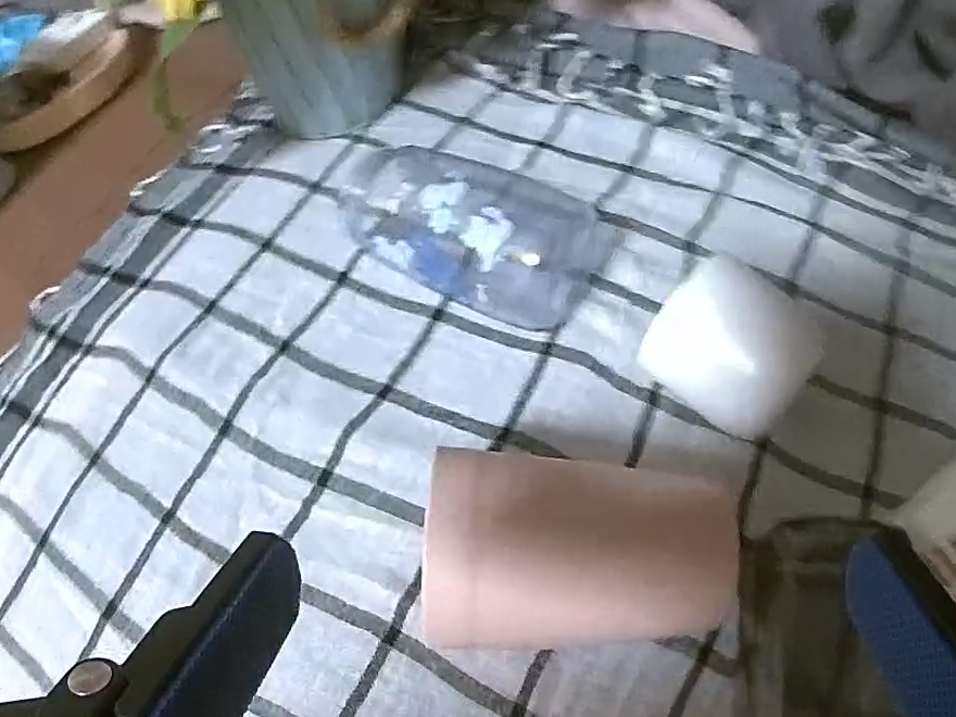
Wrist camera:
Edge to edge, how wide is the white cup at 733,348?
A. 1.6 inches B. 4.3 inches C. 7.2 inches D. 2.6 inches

D. 2.6 inches

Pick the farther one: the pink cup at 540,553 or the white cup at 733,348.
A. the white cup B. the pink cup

A. the white cup

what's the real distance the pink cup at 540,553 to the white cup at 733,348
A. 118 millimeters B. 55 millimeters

A. 118 millimeters

